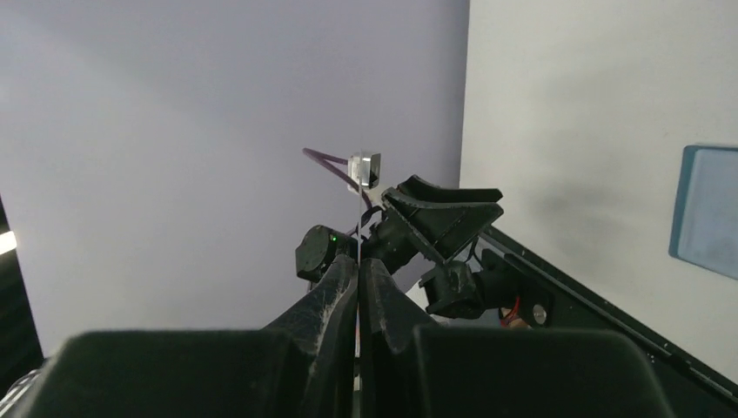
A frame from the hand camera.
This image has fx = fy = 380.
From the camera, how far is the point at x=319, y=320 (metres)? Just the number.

0.079

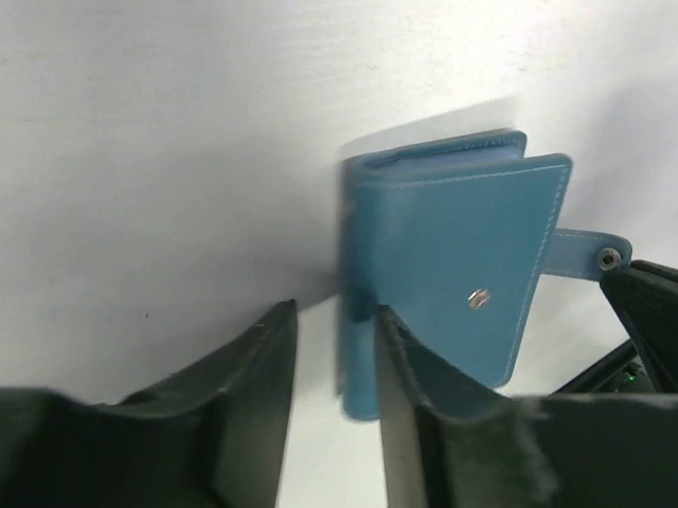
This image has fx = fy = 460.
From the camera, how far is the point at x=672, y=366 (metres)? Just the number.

0.167

